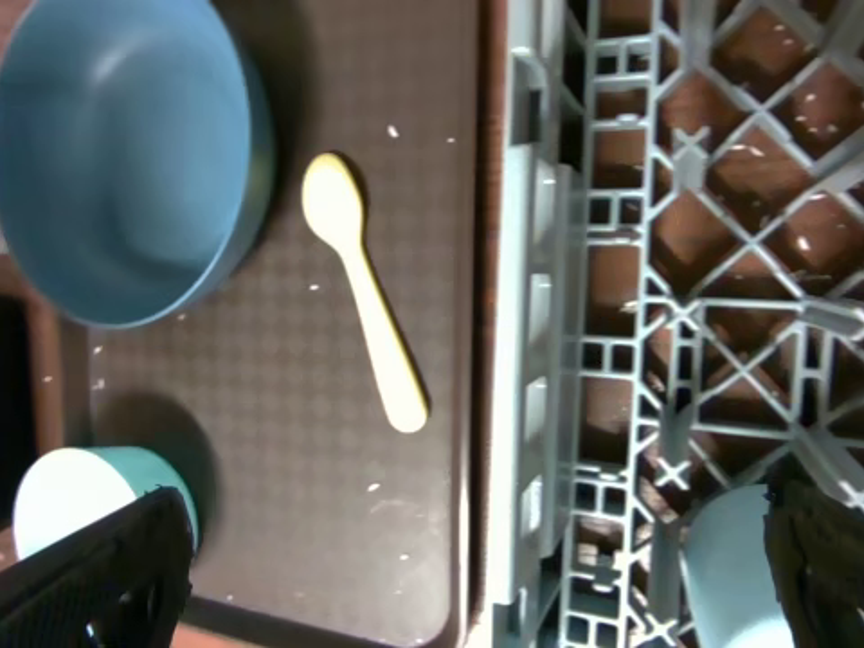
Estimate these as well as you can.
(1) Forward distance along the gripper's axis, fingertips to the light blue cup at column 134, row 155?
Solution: Roughly 31.1 cm ahead of the tips.
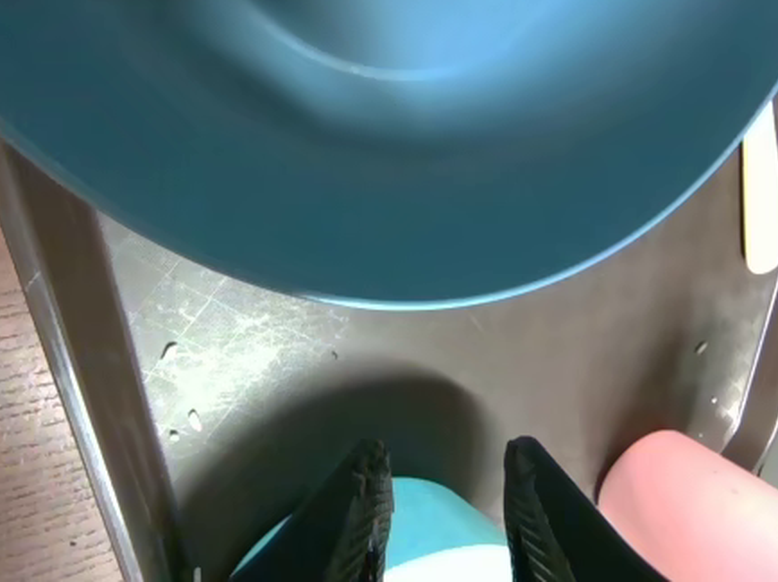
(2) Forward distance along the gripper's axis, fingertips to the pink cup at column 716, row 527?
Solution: Roughly 8.3 cm ahead of the tips.
